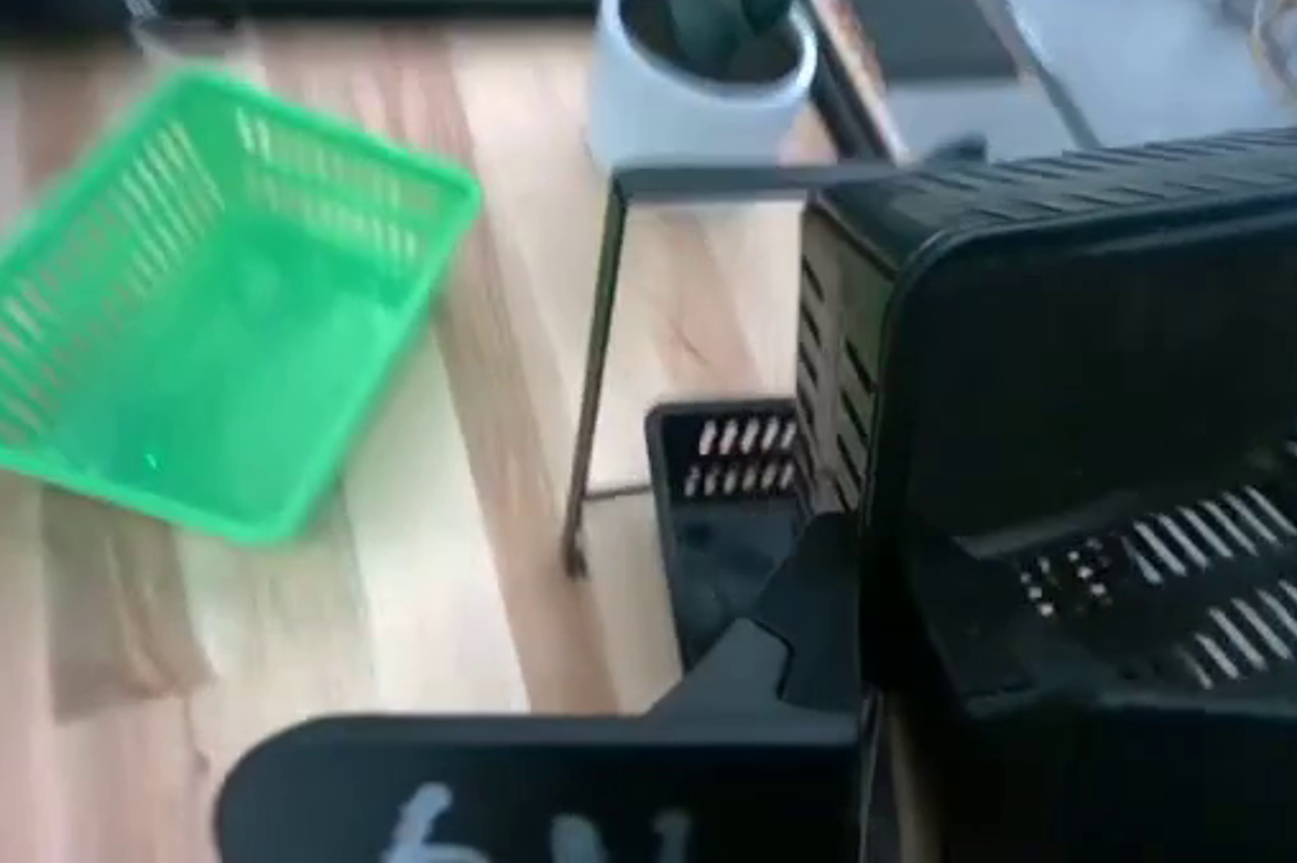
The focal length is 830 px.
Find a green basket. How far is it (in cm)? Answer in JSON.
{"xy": [179, 328], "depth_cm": 30.9}
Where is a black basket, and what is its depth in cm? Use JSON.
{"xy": [1183, 381], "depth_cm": 18.1}
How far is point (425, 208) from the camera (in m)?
0.323
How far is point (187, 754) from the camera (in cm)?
24.9
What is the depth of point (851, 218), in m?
0.106
